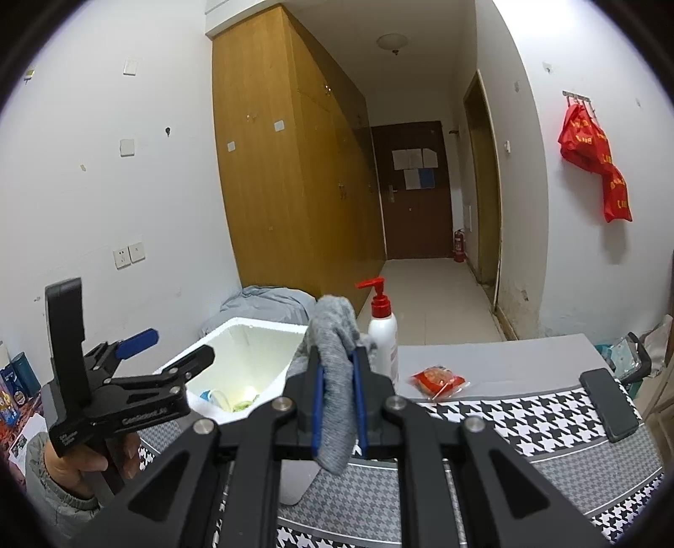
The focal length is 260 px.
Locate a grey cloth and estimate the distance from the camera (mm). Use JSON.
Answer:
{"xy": [334, 379], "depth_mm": 106}

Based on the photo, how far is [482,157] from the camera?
6.760ft

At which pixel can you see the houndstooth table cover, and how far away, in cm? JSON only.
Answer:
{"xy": [526, 426], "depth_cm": 25.6}

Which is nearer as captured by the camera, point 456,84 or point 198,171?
point 198,171

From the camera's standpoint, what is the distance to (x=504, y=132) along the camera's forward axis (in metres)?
1.226

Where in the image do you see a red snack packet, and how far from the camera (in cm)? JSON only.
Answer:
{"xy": [438, 379], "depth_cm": 37.5}

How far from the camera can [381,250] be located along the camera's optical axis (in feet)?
11.626

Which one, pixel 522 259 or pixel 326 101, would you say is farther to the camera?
pixel 326 101

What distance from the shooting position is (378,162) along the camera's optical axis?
3435 millimetres

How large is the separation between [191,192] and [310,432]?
155.8 centimetres

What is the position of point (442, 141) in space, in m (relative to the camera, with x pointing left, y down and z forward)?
(-1.491, -2.063, 3.015)

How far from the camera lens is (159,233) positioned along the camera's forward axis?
105.8 cm

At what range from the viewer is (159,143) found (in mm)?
971

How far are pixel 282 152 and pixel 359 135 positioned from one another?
1.814 meters

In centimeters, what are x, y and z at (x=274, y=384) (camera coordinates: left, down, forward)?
(5.8, 9.1, 22.3)

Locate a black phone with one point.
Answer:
(608,404)

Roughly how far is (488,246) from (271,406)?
285.8 cm

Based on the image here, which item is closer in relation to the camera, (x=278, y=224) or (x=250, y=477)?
(x=250, y=477)

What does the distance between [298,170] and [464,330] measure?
162.4 centimetres

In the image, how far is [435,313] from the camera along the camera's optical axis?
7.026 ft

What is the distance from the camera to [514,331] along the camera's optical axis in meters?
1.456
